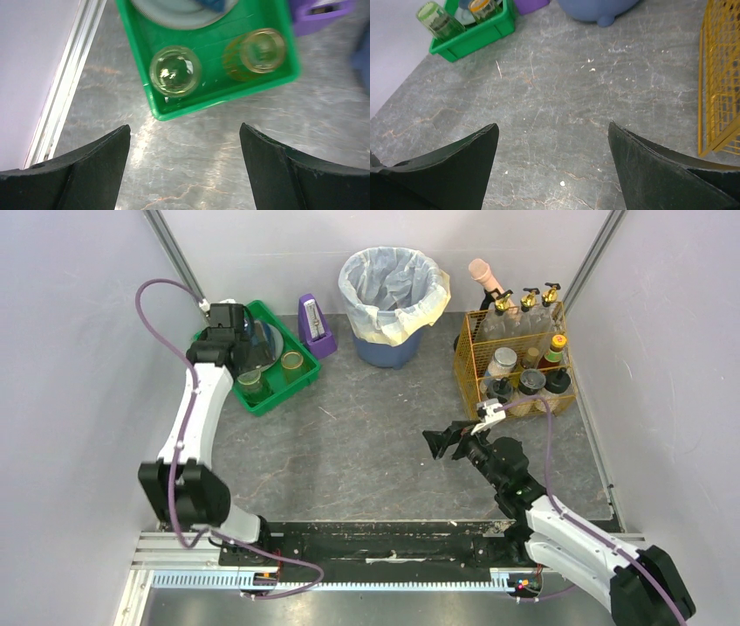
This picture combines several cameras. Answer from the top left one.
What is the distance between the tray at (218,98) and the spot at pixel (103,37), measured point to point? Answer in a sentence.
The 3D distance between the tray at (218,98) and the spot at pixel (103,37) comes to 24.0 cm.
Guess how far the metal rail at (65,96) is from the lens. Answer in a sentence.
The camera is separated from the metal rail at (65,96) by 35.7 cm.
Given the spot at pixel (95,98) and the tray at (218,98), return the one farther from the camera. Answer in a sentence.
Of the spot at pixel (95,98) and the tray at (218,98), the one with the larger depth is the spot at pixel (95,98).
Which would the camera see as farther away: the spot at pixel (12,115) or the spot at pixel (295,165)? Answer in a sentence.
Of the spot at pixel (12,115) and the spot at pixel (295,165), the camera is farther from the spot at pixel (12,115).
